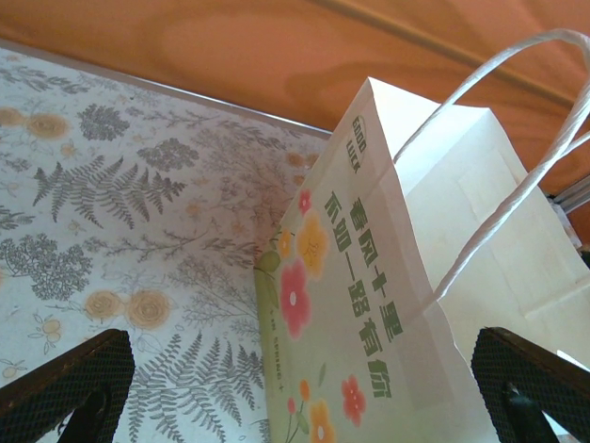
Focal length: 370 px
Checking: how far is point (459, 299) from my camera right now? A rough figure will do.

about 27 cm

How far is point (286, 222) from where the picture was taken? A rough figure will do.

about 34 cm

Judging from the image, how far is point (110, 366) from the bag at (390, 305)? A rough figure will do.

about 14 cm

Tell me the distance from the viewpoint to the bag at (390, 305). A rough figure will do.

about 19 cm

